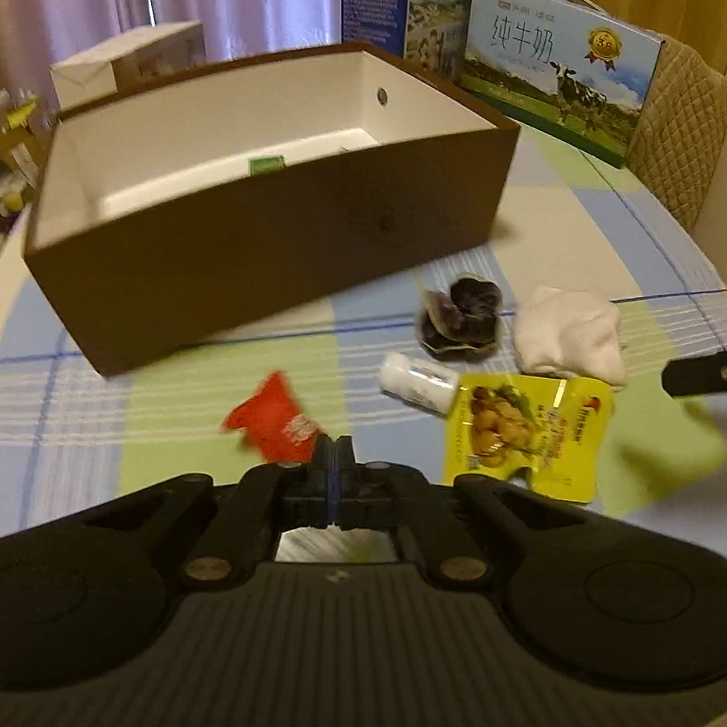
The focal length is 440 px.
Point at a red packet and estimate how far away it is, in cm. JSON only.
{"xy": [273, 424], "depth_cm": 23.9}
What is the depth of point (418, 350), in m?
0.297
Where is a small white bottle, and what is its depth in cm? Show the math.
Position in the image: (419, 380)
Opposite edges: (381, 365), (455, 396)
Span in pixels = sqrt((455 - 381)^2 + (396 - 365)^2) = 80 px
True span: about 4.8 cm
Distance = focal length * true span / span in pixels = 440 * 4.8 / 80 = 26.4 cm
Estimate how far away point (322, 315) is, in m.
0.315
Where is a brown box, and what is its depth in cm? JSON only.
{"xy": [261, 249], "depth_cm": 26.0}
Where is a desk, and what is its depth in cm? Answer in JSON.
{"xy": [162, 436], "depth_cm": 25.4}
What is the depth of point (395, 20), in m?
0.398
